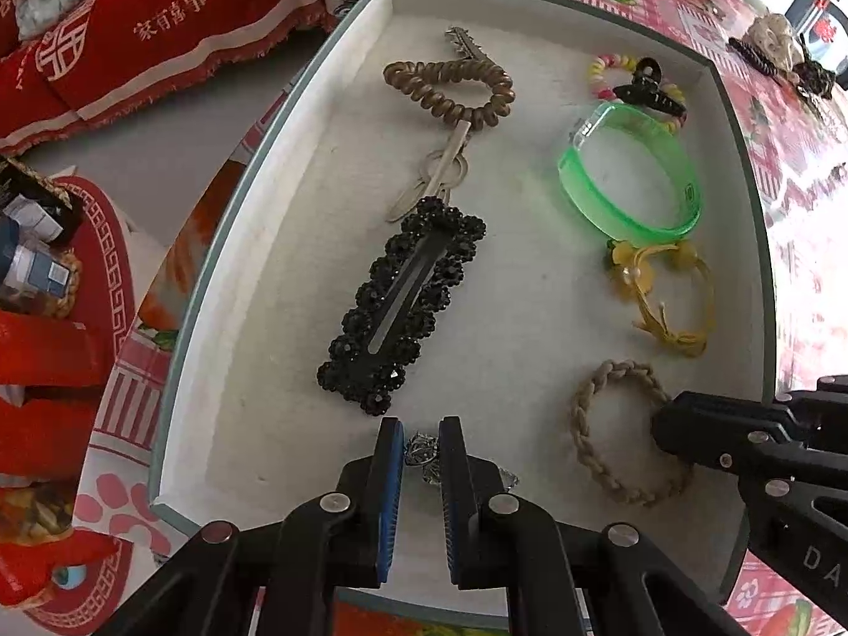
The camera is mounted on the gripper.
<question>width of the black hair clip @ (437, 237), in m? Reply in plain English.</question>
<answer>The true width of the black hair clip @ (437, 237) is 0.028 m.</answer>
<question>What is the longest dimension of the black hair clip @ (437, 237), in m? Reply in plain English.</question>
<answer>The estimated length of the black hair clip @ (437, 237) is 0.078 m.</answer>
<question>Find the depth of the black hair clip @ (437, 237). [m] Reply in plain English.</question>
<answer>In camera coordinates, the black hair clip @ (437, 237) has a depth of 0.136 m.</answer>
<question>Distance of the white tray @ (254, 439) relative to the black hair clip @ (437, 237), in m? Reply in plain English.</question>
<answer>The straight-line distance between the black hair clip @ (437, 237) and the white tray @ (254, 439) is 0.100 m.</answer>
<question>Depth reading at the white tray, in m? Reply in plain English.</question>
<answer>The camera's distance to the white tray comes out to 0.128 m.</answer>
